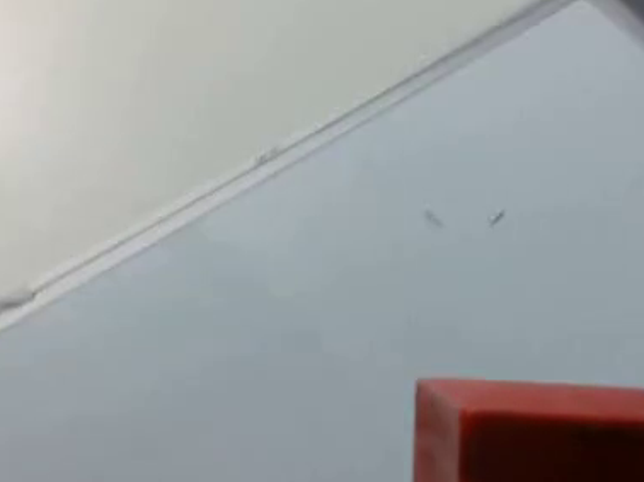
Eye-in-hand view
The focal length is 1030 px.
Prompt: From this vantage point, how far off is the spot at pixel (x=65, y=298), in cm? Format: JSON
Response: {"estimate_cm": 57.6}

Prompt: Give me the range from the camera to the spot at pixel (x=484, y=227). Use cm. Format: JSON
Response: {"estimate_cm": 65.2}

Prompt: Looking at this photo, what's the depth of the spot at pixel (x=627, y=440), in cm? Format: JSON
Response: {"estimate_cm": 10.8}

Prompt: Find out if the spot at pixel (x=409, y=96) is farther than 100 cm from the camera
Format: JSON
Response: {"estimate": false}

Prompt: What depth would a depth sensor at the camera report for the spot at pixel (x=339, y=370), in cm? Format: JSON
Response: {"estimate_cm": 58.2}

